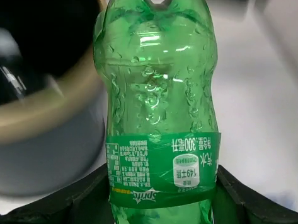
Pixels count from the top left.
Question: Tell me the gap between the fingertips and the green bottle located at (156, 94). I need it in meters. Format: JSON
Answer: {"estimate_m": 0.055}

